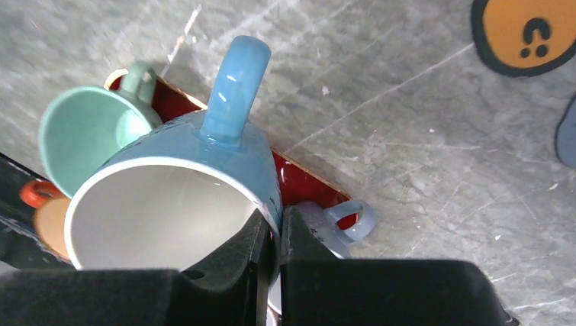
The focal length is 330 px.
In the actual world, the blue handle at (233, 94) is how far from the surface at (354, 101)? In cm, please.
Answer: approx 17.9cm
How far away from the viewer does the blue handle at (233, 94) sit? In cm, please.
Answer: I'd say 11.6cm.
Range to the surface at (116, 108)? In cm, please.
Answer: That's 26.9cm.
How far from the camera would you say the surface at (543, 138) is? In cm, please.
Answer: Approximately 28.0cm.
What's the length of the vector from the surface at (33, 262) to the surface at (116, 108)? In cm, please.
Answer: My estimate is 21.6cm.
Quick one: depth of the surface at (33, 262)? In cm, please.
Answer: It's about 35.0cm away.
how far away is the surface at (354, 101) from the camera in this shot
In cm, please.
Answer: Around 27.6cm.
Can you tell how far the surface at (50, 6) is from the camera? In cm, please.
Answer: Estimated at 26.1cm.
